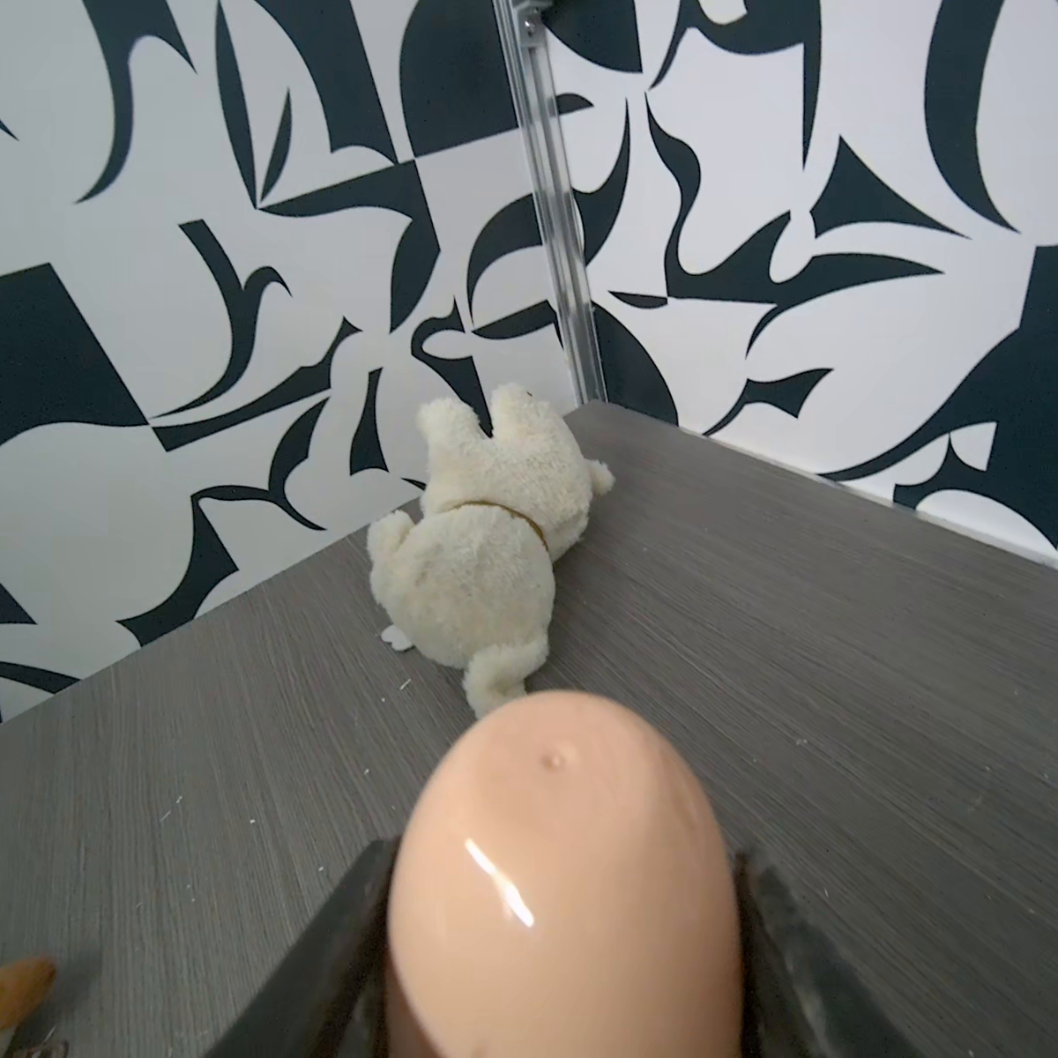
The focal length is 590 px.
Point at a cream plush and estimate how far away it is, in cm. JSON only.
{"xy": [494, 550], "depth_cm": 38.8}
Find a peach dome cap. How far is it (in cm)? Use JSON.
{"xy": [556, 869], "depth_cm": 6.9}
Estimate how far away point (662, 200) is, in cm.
57.6
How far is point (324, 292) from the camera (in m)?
0.60
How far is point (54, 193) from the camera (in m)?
0.47
